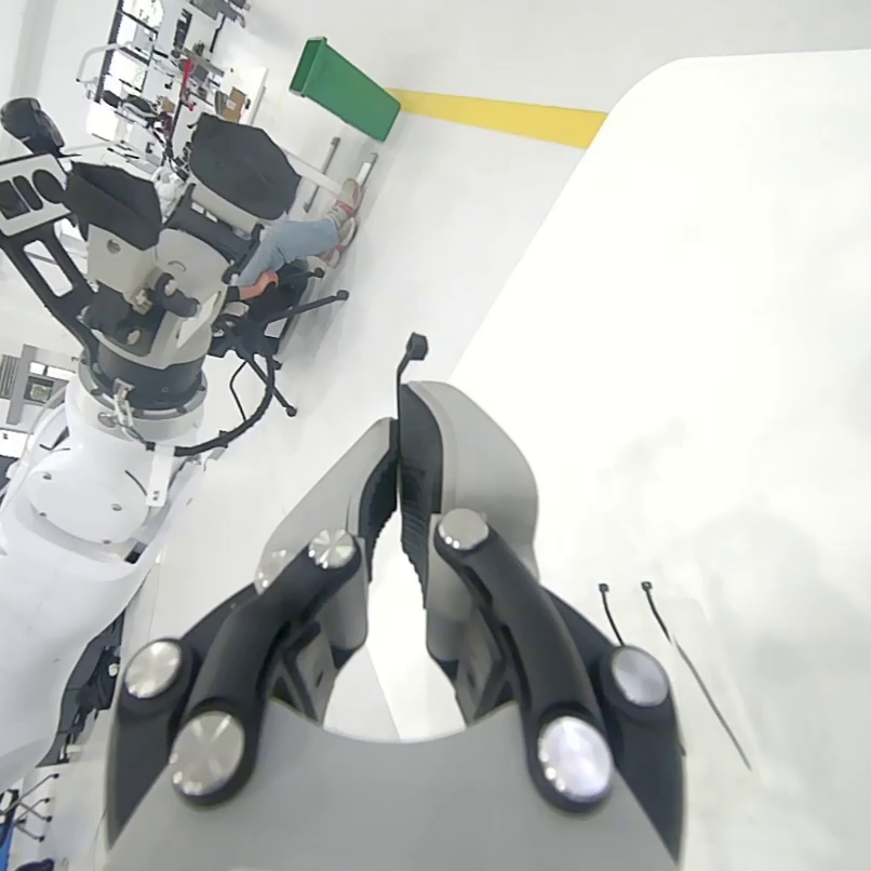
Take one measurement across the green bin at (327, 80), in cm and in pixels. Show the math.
Physical span ≈ 48.7 cm
Edge pixels: (299, 60), (395, 115)
Apparent span = √((395 − 299)² + (115 − 60)²) = 111 px
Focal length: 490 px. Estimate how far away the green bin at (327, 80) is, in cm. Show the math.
Distance from the camera = focal length × physical span / apparent span = 490 × 48.7 / 111 = 215.0 cm
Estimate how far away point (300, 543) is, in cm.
8.8
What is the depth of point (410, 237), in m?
2.016
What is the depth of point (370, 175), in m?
2.478
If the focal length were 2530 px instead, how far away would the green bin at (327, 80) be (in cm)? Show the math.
Distance from the camera = focal length × physical span / apparent span = 2530 × 48.7 / 111 = 1110.0 cm
